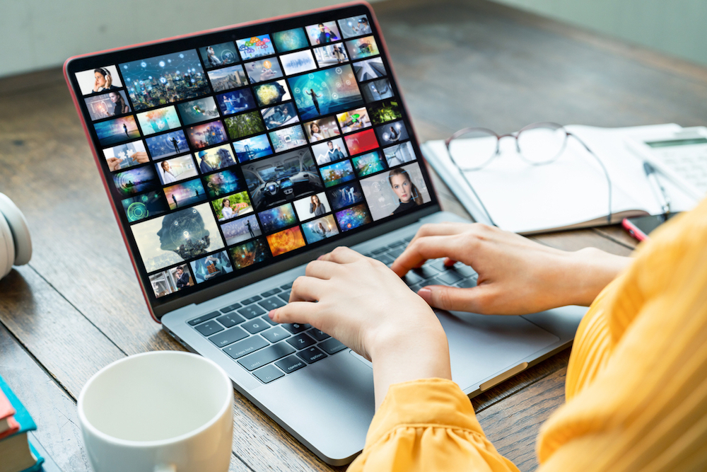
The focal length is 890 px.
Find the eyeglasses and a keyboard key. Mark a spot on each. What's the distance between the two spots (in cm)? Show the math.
Eyeglasses: pixel (525, 147), depth: about 102.2 cm
Keyboard key: pixel (266, 355), depth: about 67.2 cm
Difference across the image: about 32.5 cm
Depth difference = 102.2 - 67.2 = 35.0 cm
Total distance = sqrt(difference across the image^2 + depth difference^2) = sqrt(32.5^2 + 35.0^2) = 47.8 cm
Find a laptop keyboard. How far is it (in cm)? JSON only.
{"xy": [295, 337], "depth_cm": 68.9}
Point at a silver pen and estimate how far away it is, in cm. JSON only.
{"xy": [657, 188], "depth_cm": 94.2}
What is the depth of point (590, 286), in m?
0.711
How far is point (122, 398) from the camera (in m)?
0.555
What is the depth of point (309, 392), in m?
0.639
